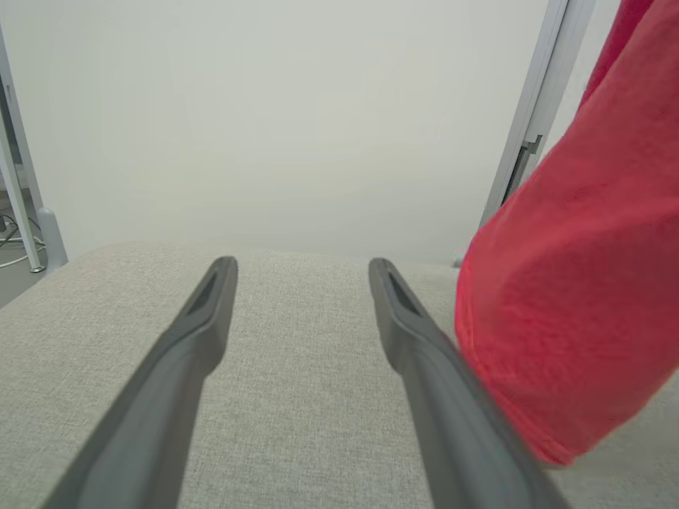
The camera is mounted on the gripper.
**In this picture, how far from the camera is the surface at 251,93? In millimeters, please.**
616 mm

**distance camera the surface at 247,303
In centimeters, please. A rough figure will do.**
34 cm

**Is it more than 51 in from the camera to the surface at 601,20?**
nope

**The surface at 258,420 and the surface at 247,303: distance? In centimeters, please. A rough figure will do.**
13 cm

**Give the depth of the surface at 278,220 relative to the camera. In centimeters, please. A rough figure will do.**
74 cm

